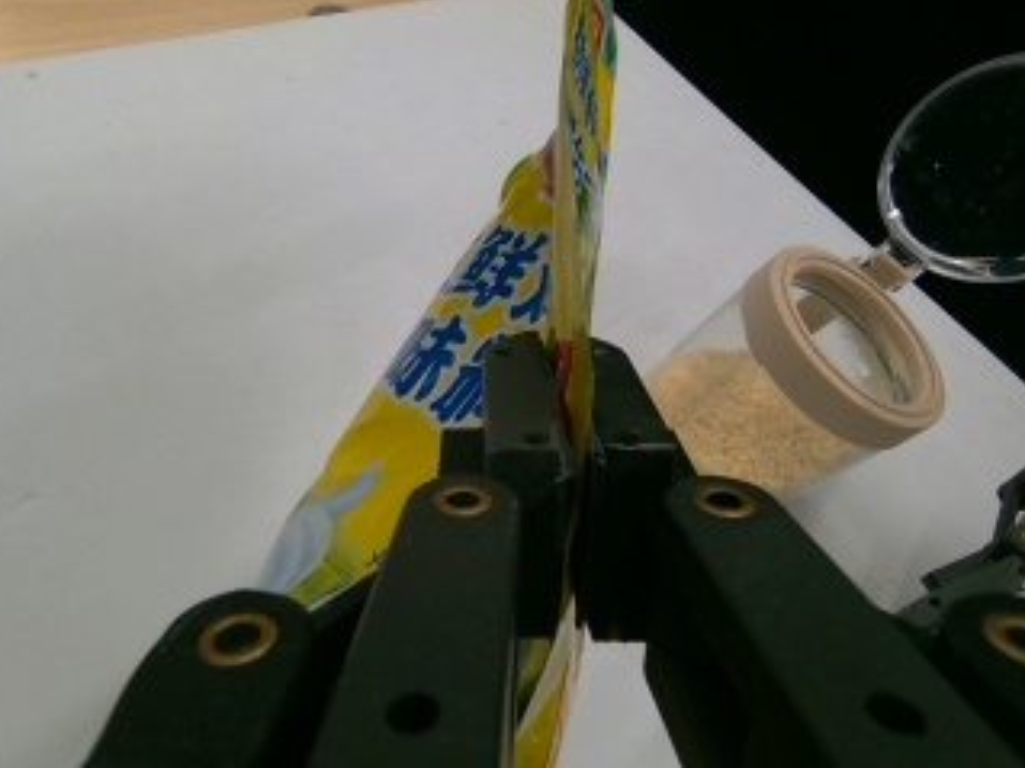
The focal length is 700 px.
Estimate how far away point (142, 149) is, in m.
0.275
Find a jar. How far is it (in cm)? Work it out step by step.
Pixel: (798, 387)
Edges: (739, 295), (849, 465)
Size in pixels = √((849 - 739)² + (465 - 295)²) = 202 px
Physical size ≈ 7.2 cm
Distance = focal length · physical size / size in pixels = 700 · 7.2 / 202 = 25.0 cm
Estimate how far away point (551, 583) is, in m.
0.081
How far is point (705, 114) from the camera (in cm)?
50.9
